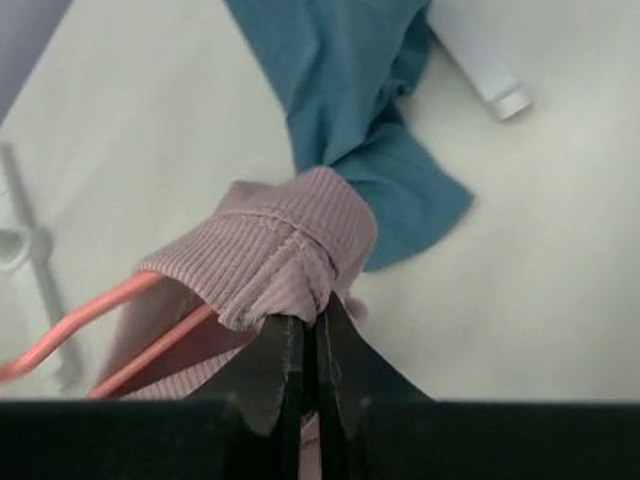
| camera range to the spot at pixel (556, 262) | 16 inches |
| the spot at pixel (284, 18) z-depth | 18 inches |
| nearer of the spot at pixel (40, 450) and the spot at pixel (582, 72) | the spot at pixel (40, 450) |
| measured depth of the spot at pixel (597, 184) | 16 inches |
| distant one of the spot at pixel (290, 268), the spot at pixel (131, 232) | the spot at pixel (131, 232) |
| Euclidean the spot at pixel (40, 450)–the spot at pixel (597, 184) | 17 inches |
